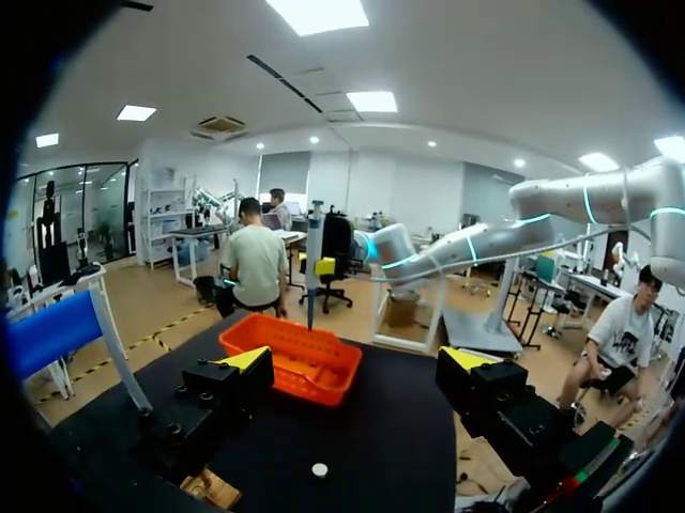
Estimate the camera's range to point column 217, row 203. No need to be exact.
232 cm
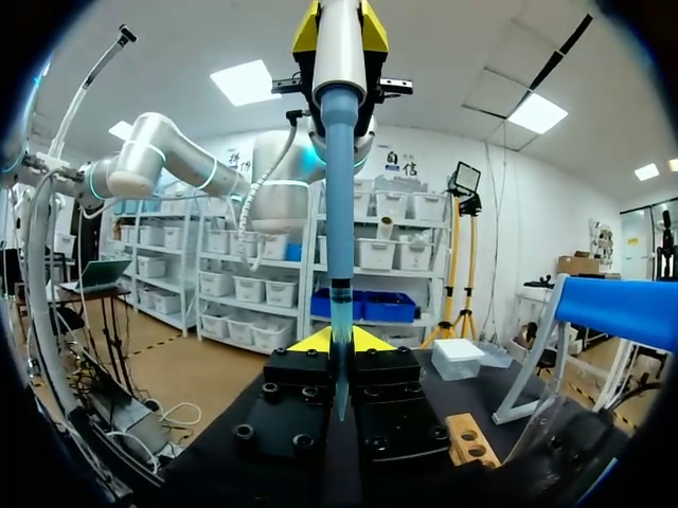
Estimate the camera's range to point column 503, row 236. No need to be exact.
217 cm
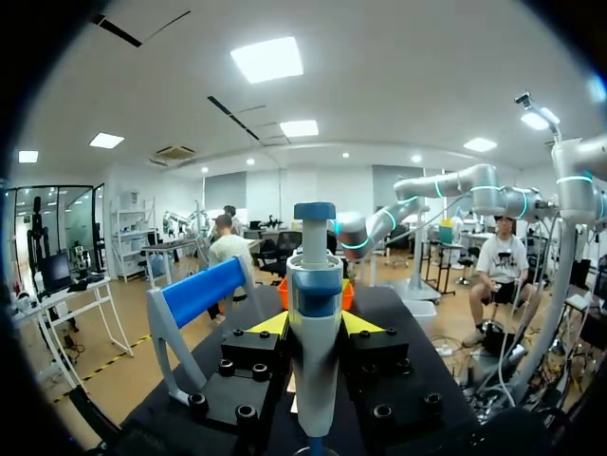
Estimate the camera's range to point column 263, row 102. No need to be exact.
215 cm
